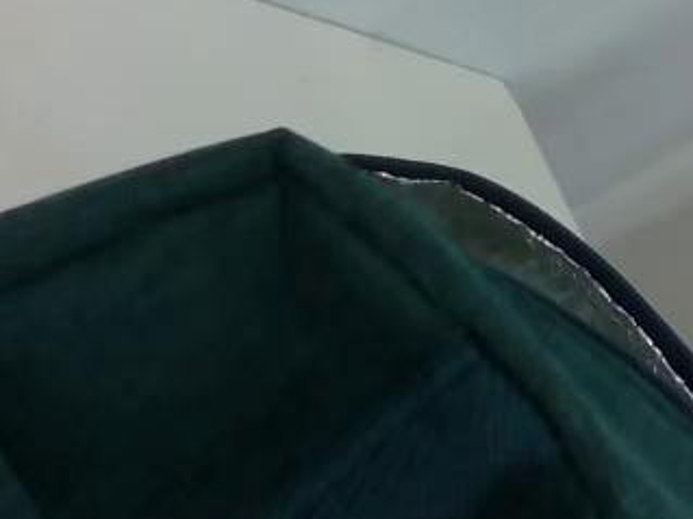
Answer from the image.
The photo places the spot at 548,20 at a depth of 848 millimeters.
Comparing how far the spot at 674,92 and the spot at 422,38 are from the camera, the nearer is the spot at 422,38.
From the spot at 135,20 to the spot at 422,38 it is 278 millimeters.
Relative to the camera, the spot at 535,33 sits at a depth of 862 millimeters.
The distance between the camera and the spot at 135,20 comes out to 552 millimeters.
From the viewpoint, the spot at 559,1 is farther than the spot at 159,24 by approximately 253 millimeters.
